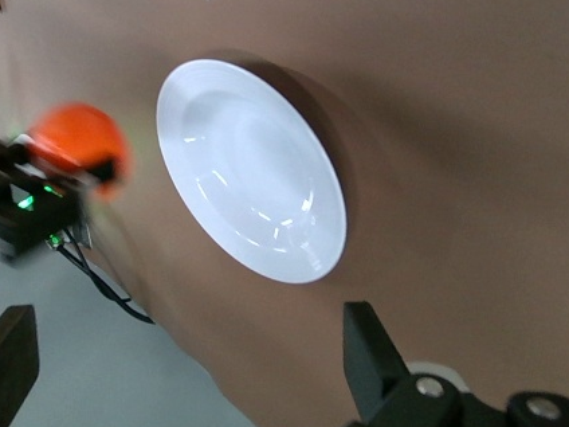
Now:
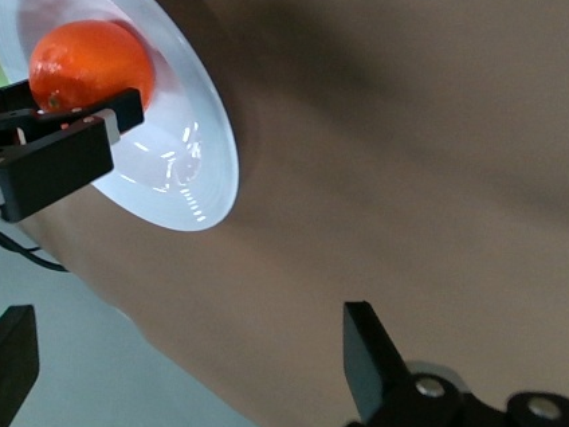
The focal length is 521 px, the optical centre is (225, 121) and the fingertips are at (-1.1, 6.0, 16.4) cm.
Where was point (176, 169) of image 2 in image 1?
[292, 234]
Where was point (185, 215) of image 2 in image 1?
[295, 270]
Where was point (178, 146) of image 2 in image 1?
[297, 216]
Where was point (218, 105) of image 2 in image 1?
[336, 188]
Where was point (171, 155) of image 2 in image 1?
[289, 222]
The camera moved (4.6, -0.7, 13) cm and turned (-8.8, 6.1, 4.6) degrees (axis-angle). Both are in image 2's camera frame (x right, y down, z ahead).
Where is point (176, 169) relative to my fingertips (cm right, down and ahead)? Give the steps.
Same point in image 1: (292, 234)
Lens distortion: small
Without the rotation = (292, 234) rotated by (8.8, -6.1, -4.6) degrees = (241, 148)
Parallax in x = 241 − 176 = 65 px
Pixels from centre = 241 − 225 = 16 px
Depth = (focal length × move right − pixels from centre × move ahead) / parallax = (521 × 4.6 − 16 × 13) / 65 = (2396.6 − 208) / 65 = 2188.6 / 65 = 33.7 cm
Right of the camera = (x − centre x) × depth / focal length = (176 − 225) × 33.7 / 521 = -3.2 cm
Down from the camera = (y − centre y) × depth / focal length = (169 − 121) × 33.7 / 521 = 3.1 cm
From the fingertips = (right, down, depth) − fingertips = (-3.2, 3.1, 33.7) − (-1.1, 6.0, 16.4) = (-2.1, -2.9, 17.3) cm
Between the fingers? no
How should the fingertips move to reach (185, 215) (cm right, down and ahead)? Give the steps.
Same point in image 1: (295, 270)
Lens distortion: small
Without the rotation = (295, 270) rotated by (8.8, -6.1, -4.6) degrees = (246, 182)
Parallax in x = 246 − 185 = 61 px
Pixels from centre = 246 − 225 = 21 px
Depth = (focal length × move right − pixels from centre × move ahead) / parallax = (521 × 4.6 − 21 × 13) / 61 = (2396.6 − 273) / 61 = 2123.6 / 61 = 34.8 cm
Right of the camera = (x − centre x) × depth / focal length = (185 − 225) × 34.8 / 521 = -2.7 cm
Down from the camera = (y − centre y) × depth / focal length = (215 − 121) × 34.8 / 521 = 6.3 cm
From the fingertips = (right, down, depth) − fingertips = (-2.7, 6.3, 34.8) − (-1.1, 6.0, 16.4) = (-1.6, 0.3, 18.4) cm
Between the fingers? no
